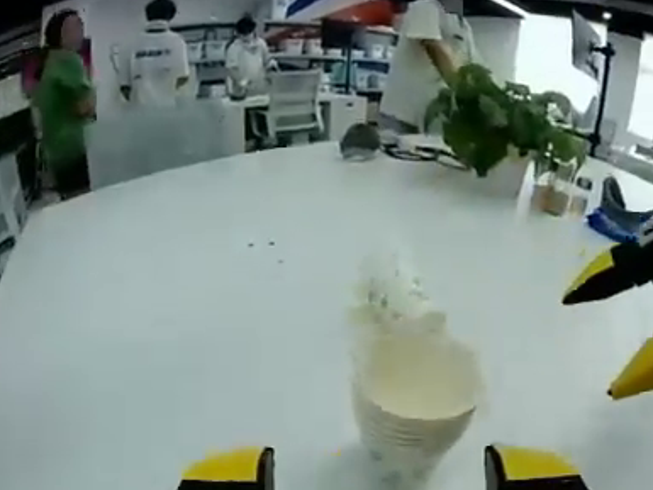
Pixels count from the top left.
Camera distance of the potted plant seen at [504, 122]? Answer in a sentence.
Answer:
The estimated depth of the potted plant seen at [504, 122] from the camera is 64.9 cm.
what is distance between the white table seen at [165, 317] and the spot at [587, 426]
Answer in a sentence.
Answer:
The actual distance between the white table seen at [165, 317] and the spot at [587, 426] is close to 48.3 cm.
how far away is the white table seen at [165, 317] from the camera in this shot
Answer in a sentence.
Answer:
The depth of the white table seen at [165, 317] is 40.4 cm.
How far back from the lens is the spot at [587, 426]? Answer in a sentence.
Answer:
The distance between the lens and the spot at [587, 426] is 24.2 cm.
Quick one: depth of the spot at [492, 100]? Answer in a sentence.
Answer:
In this image, the depth of the spot at [492, 100] is roughly 66.0 cm.
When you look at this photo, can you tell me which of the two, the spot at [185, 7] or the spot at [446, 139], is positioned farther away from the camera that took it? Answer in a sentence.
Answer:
Between the spot at [446, 139] and the spot at [185, 7], the one that lies farther from the camera is the spot at [185, 7].
